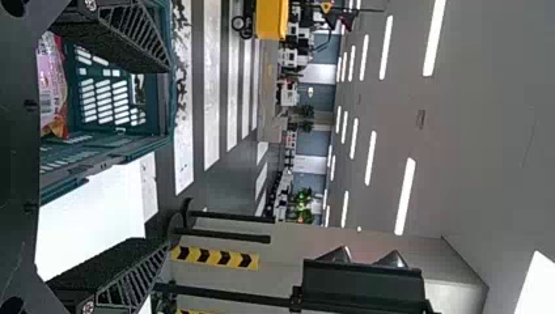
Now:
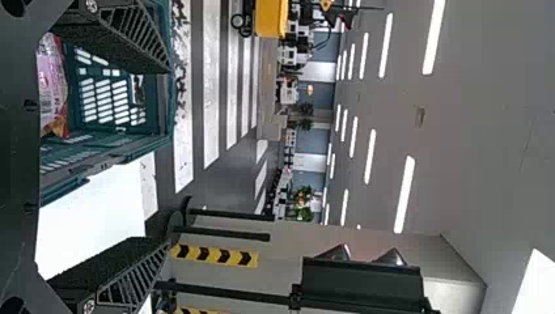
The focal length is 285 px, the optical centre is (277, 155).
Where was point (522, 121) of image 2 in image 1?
[523, 122]
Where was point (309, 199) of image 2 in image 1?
[310, 201]
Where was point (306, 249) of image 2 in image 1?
[307, 251]
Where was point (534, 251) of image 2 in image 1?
[536, 253]
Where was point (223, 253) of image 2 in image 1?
[223, 255]
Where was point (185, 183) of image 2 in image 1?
[185, 185]
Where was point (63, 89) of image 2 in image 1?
[63, 89]
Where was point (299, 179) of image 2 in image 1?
[299, 181]
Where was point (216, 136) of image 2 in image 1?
[217, 138]
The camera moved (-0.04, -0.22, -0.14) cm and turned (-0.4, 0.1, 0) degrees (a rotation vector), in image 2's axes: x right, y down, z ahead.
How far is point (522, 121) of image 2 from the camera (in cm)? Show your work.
Match in image 1: (523, 122)
Lens distortion: small
Corrected for the turn = (523, 122) rotated by (0.4, -0.1, 0) degrees = (522, 120)
Shift in y = 120 - 121 = -1 px, too small to triangulate
Estimated depth ≈ 206.1 cm
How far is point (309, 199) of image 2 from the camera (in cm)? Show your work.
Match in image 1: (310, 201)
Lens distortion: small
Corrected for the turn = (310, 201) rotated by (0.4, -0.1, 0) degrees = (309, 199)
Shift in x = 309 - 309 = 0 px, too small to triangulate
Estimated depth ≈ 1104.3 cm
